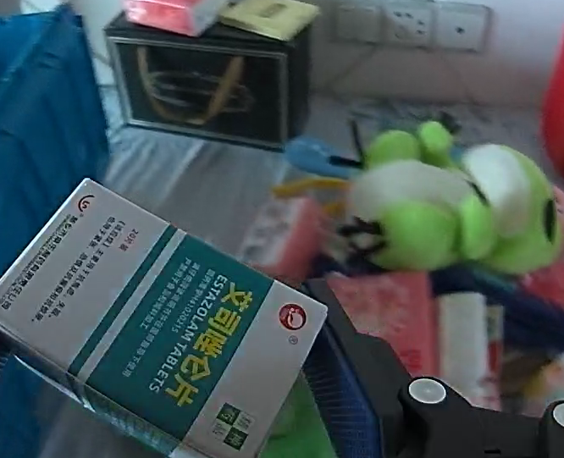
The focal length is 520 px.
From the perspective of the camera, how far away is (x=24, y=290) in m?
0.095

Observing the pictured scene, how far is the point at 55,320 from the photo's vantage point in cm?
9.3

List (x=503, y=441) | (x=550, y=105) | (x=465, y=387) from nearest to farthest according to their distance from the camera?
(x=503, y=441) < (x=465, y=387) < (x=550, y=105)

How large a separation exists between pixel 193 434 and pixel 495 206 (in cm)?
39.9

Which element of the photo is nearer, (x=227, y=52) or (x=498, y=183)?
(x=498, y=183)

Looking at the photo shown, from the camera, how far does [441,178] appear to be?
16.98 inches

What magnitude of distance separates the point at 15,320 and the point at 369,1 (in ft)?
2.439

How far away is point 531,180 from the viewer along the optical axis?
1.431 feet

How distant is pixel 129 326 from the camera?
96 millimetres

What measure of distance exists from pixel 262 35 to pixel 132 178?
0.899 ft

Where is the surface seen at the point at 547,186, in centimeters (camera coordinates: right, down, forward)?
(25.1, -2.9, 44.2)

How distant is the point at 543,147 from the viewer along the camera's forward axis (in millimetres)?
750

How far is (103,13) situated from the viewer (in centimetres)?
75.0

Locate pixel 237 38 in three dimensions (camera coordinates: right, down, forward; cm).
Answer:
(-5.1, -23.9, 62.5)

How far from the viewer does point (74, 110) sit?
444 millimetres

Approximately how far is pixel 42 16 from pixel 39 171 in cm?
19.0

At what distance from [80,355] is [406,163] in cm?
39.7

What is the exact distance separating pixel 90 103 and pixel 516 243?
0.430 meters

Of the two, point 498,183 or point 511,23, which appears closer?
point 498,183

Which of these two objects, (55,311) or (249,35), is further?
(249,35)

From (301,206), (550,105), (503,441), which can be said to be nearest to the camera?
(503,441)

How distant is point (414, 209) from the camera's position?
0.411 metres

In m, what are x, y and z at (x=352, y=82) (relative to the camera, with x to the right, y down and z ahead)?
(0.123, -0.236, 0.835)
